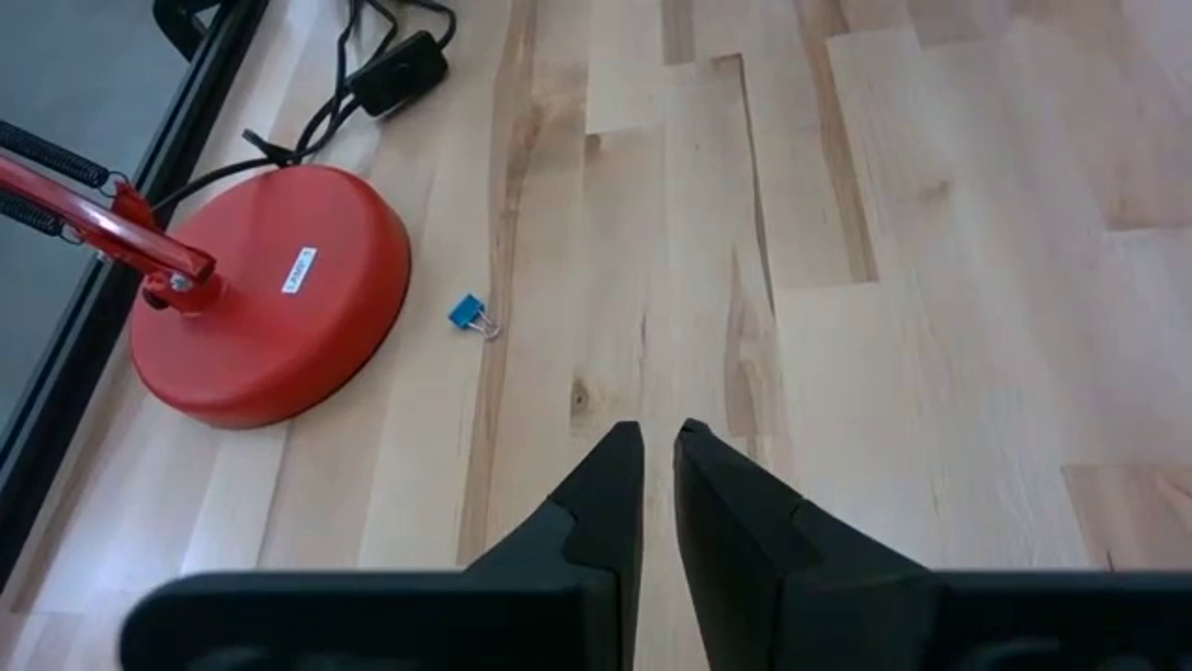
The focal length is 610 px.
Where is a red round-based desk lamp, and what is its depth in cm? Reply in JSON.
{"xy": [274, 286], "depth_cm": 29.0}
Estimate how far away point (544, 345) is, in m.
0.273
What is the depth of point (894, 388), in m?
0.229
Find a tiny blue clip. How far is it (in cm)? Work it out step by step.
Pixel: (470, 317)
Edge pixels: (458, 303), (492, 338)
Size in pixels = sqrt((492 - 458)^2 + (338 - 303)^2) = 49 px
True size: about 2.3 cm
Depth = focal length * true size / size in pixels = 610 * 2.3 / 49 = 28.6 cm
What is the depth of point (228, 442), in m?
0.289
